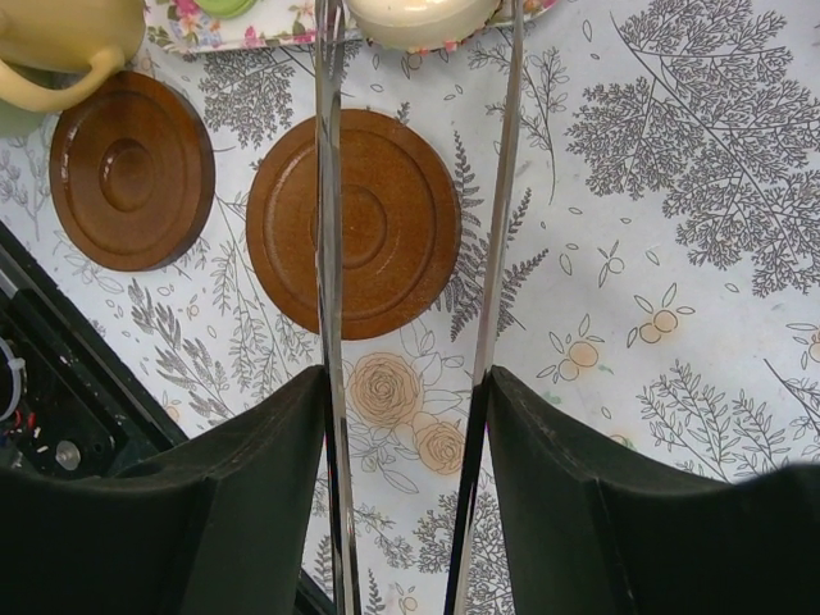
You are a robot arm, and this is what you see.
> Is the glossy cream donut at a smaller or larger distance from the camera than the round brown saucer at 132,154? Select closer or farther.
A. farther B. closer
B.
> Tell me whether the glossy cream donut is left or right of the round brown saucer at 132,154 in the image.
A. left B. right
B.
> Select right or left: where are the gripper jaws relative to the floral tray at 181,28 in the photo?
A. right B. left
A.
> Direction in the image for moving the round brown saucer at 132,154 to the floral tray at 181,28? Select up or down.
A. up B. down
A.
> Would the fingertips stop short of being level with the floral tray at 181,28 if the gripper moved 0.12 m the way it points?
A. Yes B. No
A.
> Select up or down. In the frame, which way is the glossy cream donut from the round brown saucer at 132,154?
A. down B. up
B.
